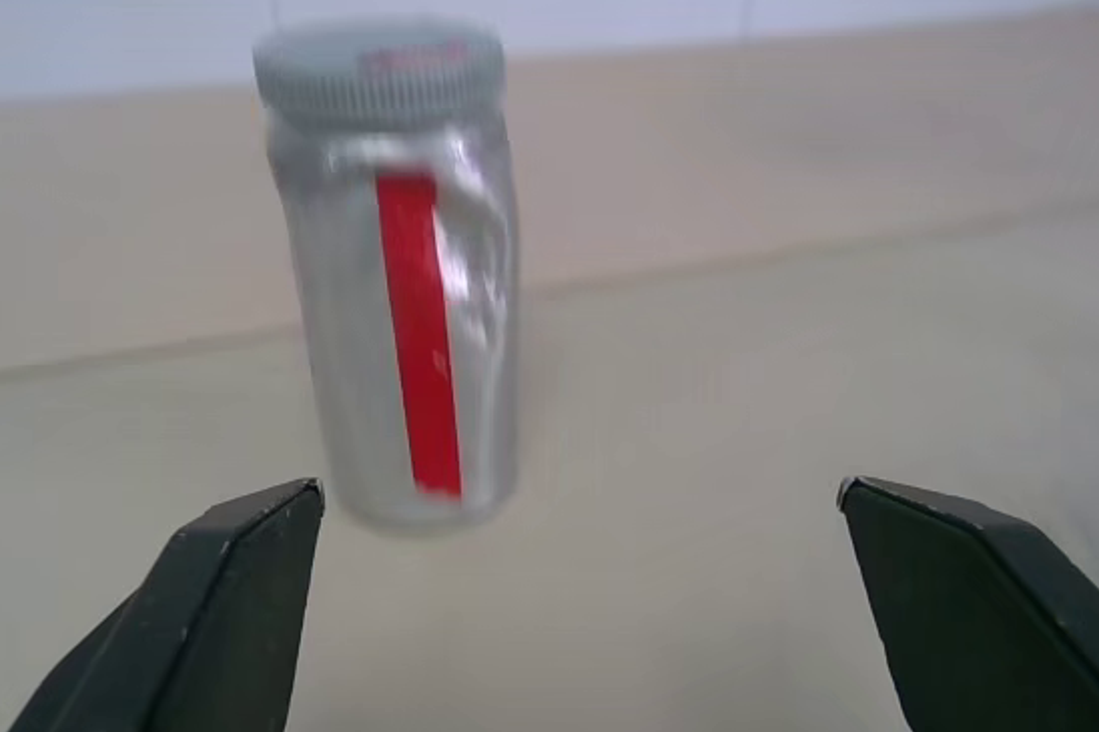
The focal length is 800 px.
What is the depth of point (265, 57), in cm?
16.2
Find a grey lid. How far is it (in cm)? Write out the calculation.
Pixel: (384, 75)
Endpoints: (258, 84), (502, 66)
Apparent size = √((502 - 258)² + (84 - 66)²) = 245 px
Physical size ≈ 5.1 cm
Distance = focal length × physical size / apparent size = 800 × 5.1 / 245 = 16.7 cm
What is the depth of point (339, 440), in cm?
20.8
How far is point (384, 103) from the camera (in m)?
0.155
